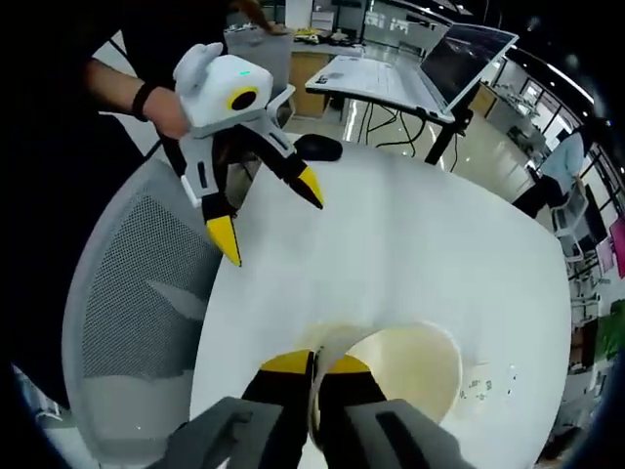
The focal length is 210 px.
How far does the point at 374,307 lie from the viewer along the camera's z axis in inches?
10.48

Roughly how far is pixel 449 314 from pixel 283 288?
0.264 metres

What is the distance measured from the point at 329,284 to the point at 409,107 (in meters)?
0.315

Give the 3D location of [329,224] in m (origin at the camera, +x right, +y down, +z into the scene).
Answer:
(0.023, -0.036, 0.317)

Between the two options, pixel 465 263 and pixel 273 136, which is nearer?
pixel 273 136

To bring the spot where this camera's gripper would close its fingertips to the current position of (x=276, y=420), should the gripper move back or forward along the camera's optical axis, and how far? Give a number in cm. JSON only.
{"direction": "back", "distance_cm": 8.3}

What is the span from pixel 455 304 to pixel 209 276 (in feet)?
1.359

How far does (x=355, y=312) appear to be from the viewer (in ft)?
0.862

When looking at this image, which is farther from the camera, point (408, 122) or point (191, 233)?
point (408, 122)

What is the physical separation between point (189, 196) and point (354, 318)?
241 mm

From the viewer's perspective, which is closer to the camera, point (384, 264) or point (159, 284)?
point (159, 284)

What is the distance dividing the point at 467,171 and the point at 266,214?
213.8 centimetres

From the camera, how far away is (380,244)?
1.005 feet

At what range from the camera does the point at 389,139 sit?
1518mm

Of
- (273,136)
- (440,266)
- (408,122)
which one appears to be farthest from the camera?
(408,122)

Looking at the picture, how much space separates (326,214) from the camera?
0.324 metres

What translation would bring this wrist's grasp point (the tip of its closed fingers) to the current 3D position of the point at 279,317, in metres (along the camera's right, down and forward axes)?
(-0.058, 0.037, 0.128)

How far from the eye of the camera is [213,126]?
0.443ft

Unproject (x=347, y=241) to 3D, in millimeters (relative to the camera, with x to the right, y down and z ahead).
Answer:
(49, -8, 305)

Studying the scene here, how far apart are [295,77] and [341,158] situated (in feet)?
4.634

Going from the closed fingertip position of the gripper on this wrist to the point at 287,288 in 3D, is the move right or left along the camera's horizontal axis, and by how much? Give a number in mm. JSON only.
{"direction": "left", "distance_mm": 48}

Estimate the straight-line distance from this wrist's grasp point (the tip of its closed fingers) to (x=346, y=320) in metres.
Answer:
0.140

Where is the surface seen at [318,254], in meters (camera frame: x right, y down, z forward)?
(0.006, 0.011, 0.295)

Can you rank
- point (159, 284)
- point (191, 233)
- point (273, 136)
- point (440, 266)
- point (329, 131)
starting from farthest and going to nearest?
point (329, 131)
point (440, 266)
point (191, 233)
point (159, 284)
point (273, 136)

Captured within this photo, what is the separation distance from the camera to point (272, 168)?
0.701ft

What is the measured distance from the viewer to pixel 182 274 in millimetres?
256

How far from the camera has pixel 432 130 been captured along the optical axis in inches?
67.60
